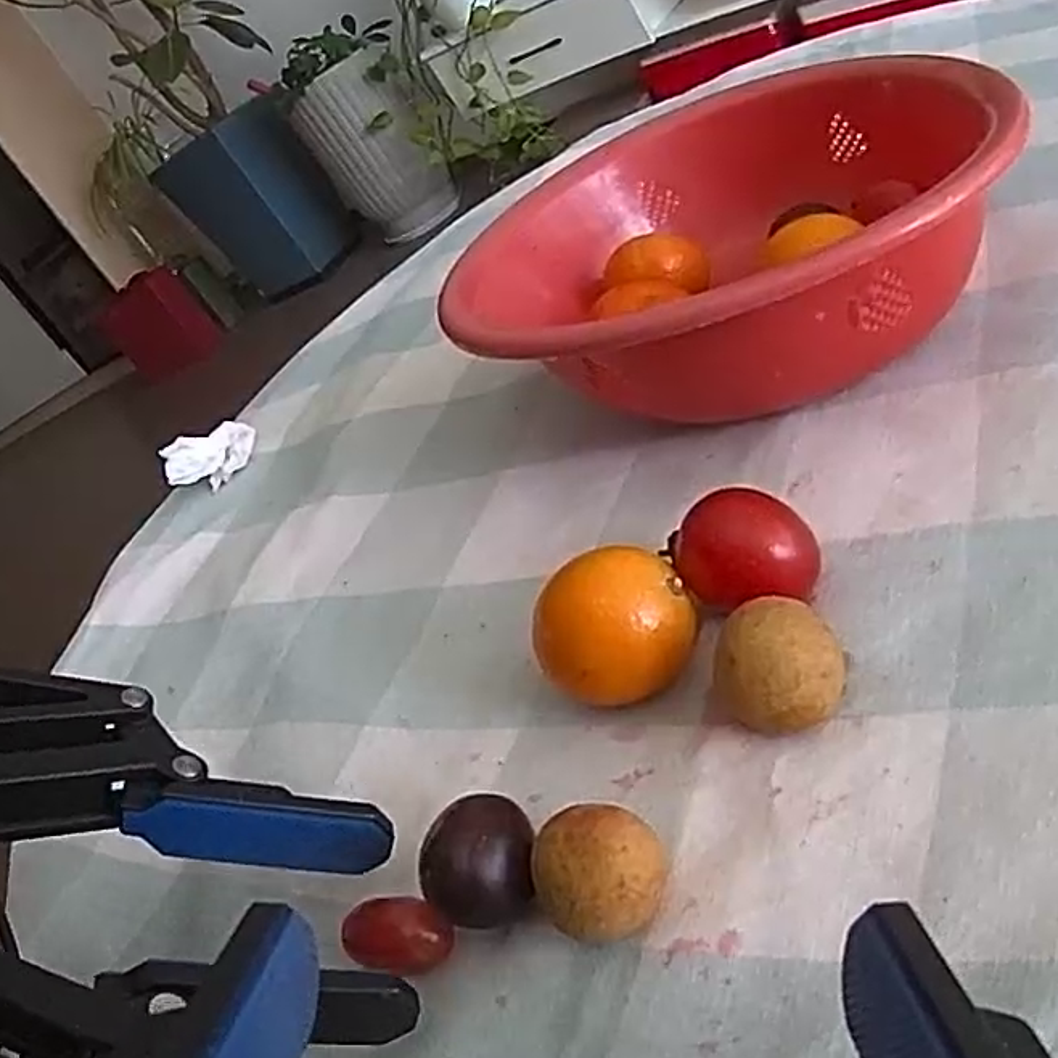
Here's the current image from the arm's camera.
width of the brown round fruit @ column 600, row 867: 2.6 centimeters
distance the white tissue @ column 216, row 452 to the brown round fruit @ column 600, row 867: 35.4 centimeters
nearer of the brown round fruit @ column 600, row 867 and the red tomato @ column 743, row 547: The brown round fruit
